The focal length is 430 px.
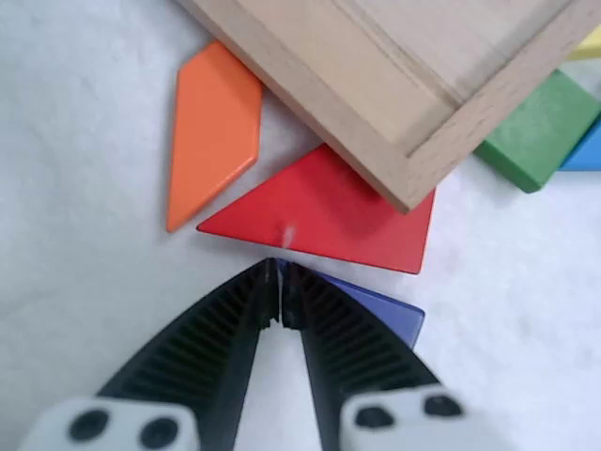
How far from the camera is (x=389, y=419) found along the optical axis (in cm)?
7.4

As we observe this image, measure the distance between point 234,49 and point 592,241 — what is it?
13.5 centimetres

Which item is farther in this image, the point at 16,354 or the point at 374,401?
the point at 16,354

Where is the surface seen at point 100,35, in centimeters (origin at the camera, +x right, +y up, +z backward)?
(-6.5, 6.2, -14.4)

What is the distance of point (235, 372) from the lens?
9.2 centimetres

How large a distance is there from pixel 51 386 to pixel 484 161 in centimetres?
16.2

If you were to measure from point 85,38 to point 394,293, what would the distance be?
0.135 m

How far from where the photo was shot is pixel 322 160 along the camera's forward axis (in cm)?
13.8

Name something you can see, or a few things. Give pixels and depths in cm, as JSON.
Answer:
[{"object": "red triangle", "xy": [337, 215], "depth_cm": 13.7}, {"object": "orange parallelogram", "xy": [215, 131], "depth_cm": 13.7}, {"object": "wooden tray", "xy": [320, 95], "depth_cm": 12.9}]

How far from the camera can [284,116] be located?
0.151m

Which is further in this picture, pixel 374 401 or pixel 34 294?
pixel 34 294

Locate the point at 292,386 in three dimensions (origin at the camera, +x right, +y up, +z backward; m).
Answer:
(-0.001, -0.056, -0.143)

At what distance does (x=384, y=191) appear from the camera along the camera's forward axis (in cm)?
13.1

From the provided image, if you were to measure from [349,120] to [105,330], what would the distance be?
10.2 centimetres

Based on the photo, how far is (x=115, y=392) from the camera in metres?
0.082

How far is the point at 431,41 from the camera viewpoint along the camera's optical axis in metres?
0.135

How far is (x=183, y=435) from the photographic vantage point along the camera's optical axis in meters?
0.070
